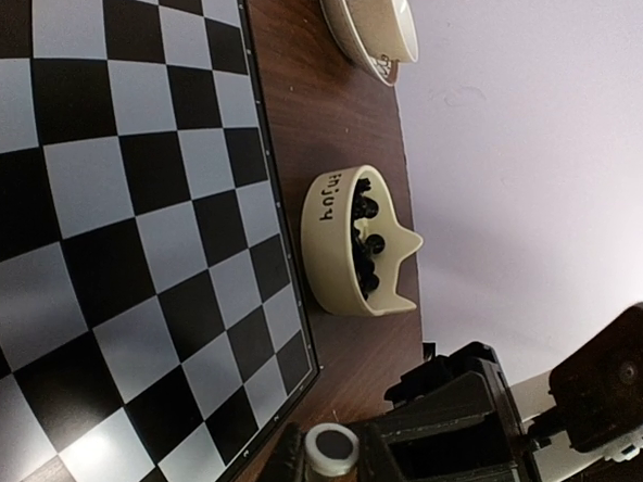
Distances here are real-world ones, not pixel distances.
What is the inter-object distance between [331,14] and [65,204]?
0.322 metres

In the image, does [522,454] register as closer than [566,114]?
Yes

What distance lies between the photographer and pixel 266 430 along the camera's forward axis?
187 mm

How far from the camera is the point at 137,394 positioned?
118mm

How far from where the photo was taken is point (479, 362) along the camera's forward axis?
14.2cm

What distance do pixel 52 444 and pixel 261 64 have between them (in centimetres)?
24.6

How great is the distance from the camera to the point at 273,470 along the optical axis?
6.8 cm

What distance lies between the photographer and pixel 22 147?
86mm

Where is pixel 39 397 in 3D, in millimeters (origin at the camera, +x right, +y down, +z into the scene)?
(-89, 48, 84)

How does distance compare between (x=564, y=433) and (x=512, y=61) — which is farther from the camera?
(x=512, y=61)

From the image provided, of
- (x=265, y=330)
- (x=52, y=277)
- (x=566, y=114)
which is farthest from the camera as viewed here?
(x=566, y=114)

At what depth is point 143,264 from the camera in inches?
5.06

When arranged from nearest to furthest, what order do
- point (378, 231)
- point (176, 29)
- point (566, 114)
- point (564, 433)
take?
1. point (564, 433)
2. point (176, 29)
3. point (378, 231)
4. point (566, 114)

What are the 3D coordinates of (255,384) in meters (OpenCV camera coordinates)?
(-0.035, 0.077, 0.183)

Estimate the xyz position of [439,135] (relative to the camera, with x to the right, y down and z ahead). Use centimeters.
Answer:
(21.1, -19.1, 61.4)

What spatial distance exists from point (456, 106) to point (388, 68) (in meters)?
0.220

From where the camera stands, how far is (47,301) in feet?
0.301

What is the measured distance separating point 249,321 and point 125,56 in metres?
0.139

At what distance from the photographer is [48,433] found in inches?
3.27

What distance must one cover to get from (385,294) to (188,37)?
0.265 metres

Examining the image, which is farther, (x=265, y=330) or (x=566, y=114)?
(x=566, y=114)

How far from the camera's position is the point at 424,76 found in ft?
2.004

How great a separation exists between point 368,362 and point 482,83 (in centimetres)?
51.1
